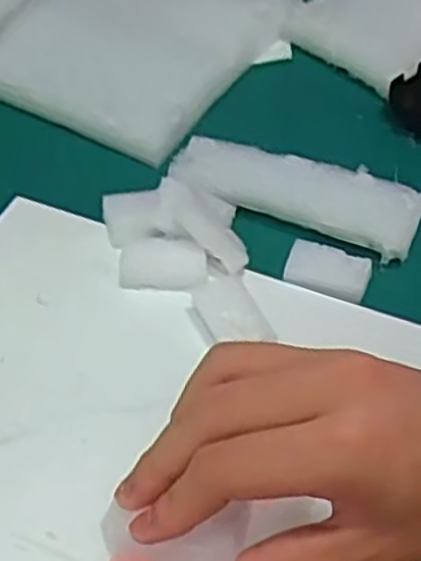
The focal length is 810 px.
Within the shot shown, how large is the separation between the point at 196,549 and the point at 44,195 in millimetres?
362

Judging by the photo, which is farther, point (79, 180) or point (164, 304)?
point (79, 180)

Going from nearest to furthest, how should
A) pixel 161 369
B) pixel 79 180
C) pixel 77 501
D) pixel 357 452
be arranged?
pixel 357 452, pixel 77 501, pixel 161 369, pixel 79 180

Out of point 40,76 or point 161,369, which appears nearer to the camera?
point 161,369

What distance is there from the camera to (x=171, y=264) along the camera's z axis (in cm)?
50.5

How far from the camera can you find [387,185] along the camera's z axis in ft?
1.741

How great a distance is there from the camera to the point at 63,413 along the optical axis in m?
0.455

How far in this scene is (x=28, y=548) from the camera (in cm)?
39.8

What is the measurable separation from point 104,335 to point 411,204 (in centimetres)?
21.2

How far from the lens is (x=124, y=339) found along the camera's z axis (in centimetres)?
48.5

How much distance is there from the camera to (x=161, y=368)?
0.469m

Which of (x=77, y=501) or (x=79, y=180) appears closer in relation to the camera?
(x=77, y=501)

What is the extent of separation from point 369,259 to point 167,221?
0.417 ft

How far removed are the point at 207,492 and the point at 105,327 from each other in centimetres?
26.5

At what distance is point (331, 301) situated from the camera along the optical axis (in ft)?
1.604

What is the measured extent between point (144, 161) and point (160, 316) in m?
0.152

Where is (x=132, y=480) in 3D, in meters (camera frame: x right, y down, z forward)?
(-0.026, 0.066, 0.264)

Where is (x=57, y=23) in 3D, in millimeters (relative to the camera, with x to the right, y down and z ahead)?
(-118, -197, 682)

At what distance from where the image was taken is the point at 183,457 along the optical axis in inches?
9.96

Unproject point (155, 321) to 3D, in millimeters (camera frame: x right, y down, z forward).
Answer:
(-33, 26, 493)

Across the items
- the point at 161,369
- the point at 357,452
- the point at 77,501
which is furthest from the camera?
the point at 161,369

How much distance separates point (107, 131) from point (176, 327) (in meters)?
0.190

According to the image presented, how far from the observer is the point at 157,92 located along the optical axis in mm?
620
